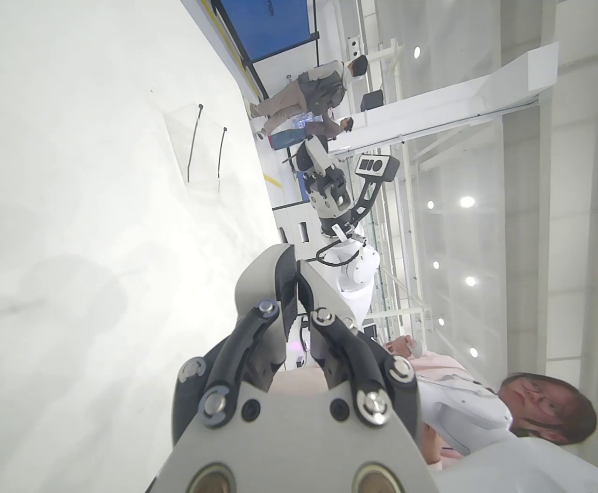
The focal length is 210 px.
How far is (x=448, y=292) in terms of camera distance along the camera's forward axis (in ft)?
12.20

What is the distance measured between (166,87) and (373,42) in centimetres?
468.3

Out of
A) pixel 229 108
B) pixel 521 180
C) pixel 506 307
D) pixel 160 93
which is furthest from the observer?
pixel 506 307

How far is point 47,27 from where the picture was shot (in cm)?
15.2

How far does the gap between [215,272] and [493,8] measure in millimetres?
3841

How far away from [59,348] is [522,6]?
151.70 inches

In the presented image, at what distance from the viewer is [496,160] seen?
2535mm

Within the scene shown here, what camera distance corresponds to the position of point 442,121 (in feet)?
7.79

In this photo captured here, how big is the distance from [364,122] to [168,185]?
2.94m

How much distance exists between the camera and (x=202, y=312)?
0.937 feet

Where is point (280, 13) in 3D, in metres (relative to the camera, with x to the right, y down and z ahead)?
(-0.084, -2.229, 1.989)

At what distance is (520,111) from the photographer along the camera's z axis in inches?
87.66

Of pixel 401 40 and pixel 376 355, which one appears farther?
pixel 401 40

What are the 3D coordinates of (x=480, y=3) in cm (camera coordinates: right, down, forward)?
(207.4, -265.0, 226.5)

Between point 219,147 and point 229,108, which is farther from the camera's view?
point 229,108

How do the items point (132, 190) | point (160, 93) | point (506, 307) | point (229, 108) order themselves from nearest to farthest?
point (132, 190) < point (160, 93) < point (229, 108) < point (506, 307)

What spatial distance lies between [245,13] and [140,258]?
9.311ft

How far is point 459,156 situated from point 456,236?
121.1 centimetres

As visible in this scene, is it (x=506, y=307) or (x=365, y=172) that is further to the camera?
(x=506, y=307)

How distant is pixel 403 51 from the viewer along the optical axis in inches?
130.18

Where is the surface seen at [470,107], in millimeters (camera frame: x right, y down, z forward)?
(1986, -1530, 2282)

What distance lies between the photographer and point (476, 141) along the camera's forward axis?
269.9 centimetres

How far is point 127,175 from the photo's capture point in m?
0.20
